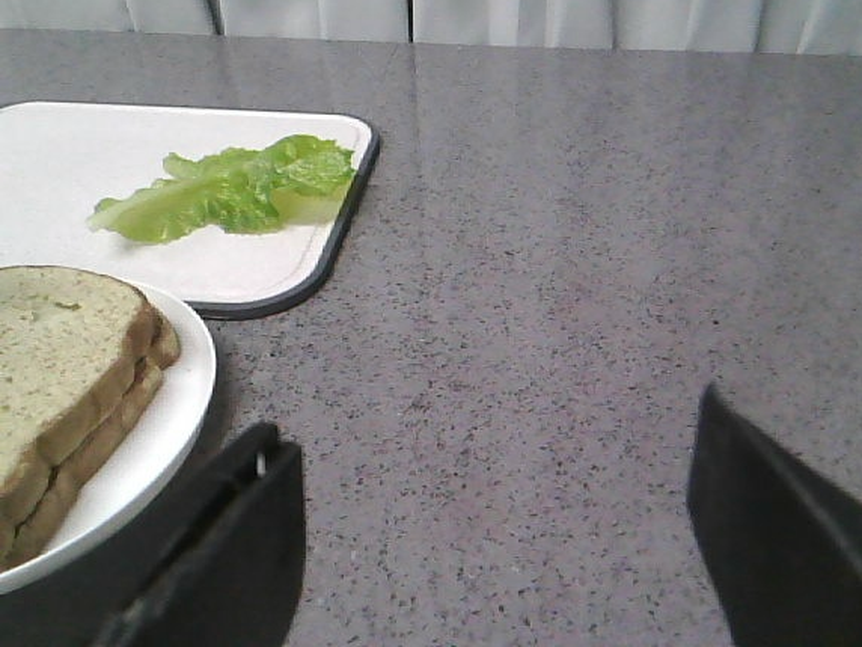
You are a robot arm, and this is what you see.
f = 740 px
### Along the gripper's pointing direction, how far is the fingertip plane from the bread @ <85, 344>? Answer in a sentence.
Along where the gripper points, the separation between its tips and the bread @ <85, 344> is 19.3 centimeters.

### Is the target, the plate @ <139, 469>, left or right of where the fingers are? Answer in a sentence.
Relative to my fingers, the plate @ <139, 469> is on my left.

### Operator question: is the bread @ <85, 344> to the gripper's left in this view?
yep

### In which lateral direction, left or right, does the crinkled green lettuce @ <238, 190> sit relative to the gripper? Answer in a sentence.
In the photo, the crinkled green lettuce @ <238, 190> is found to the left of the gripper.

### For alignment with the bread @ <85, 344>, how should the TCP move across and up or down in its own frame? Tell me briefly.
The gripper should go 17.5 centimeters left and 7.4 centimeters down.

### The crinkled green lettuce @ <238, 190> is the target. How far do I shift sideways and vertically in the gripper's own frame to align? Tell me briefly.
Go 15.6 centimeters left and 4.8 centimeters down.

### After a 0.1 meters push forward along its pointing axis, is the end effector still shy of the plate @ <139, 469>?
yep

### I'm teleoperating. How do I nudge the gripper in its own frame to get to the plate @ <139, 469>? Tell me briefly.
You'd move 14.6 centimeters left, 11.9 centimeters down and 16.5 centimeters forward.

